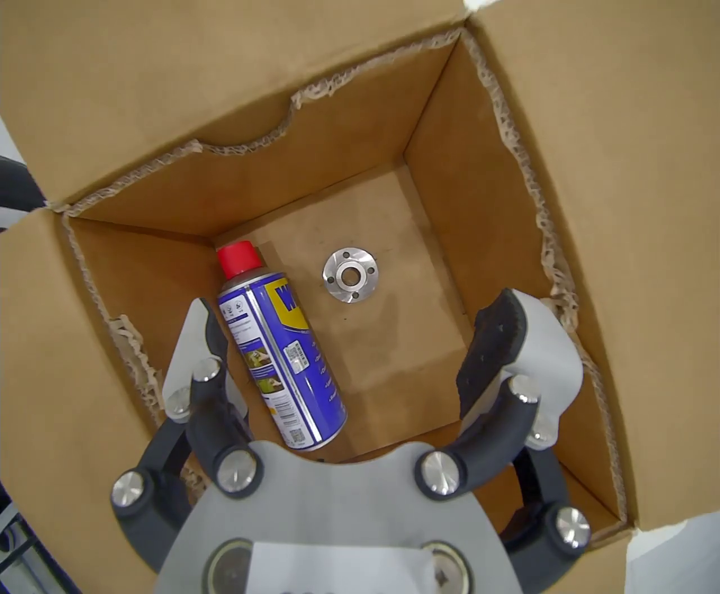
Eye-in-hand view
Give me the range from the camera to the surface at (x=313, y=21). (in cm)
11.3 centimeters
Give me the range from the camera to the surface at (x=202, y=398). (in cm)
7.8 centimeters
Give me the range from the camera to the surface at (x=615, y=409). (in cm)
12.9 centimeters
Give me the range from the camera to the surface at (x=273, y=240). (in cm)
27.6 centimeters
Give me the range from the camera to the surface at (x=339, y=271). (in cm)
26.5 centimeters
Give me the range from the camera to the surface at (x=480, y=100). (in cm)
12.7 centimeters
